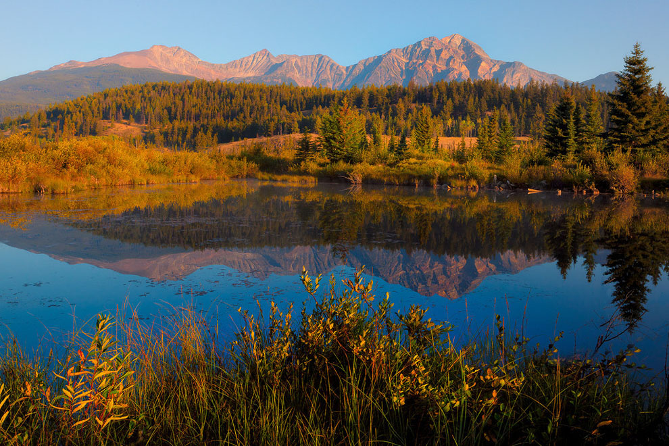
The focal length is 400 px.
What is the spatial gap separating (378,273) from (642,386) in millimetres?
3549

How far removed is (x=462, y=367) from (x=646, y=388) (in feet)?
3.91

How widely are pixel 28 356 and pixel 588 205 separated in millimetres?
16252

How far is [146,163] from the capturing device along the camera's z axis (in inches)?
1010

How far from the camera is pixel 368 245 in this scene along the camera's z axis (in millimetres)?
7531

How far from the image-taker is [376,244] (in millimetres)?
7664

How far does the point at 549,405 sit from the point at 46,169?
20885mm

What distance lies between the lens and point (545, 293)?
4840 millimetres

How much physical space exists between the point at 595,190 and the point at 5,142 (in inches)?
1084

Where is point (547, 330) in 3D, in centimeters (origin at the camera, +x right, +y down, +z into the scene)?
(198, 99, 368)

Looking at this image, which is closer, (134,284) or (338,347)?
(338,347)

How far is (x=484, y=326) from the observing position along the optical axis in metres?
3.66

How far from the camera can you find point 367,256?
671 centimetres

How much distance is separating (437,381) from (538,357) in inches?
43.0

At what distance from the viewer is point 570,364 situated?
8.65 feet

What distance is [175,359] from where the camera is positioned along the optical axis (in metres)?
2.64

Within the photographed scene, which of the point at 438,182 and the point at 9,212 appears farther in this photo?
the point at 438,182

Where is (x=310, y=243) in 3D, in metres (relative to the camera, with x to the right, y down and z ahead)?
(-0.46, 0.40, 7.68)

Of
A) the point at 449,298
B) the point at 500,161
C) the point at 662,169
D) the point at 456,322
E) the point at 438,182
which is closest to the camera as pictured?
the point at 456,322

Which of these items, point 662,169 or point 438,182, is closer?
point 662,169

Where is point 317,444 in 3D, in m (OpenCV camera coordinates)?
(-0.08, 1.08, 1.93)

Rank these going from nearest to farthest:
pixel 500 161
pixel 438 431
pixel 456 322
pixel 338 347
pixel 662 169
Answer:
pixel 438 431
pixel 338 347
pixel 456 322
pixel 662 169
pixel 500 161

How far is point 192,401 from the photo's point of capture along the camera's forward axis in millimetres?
2367
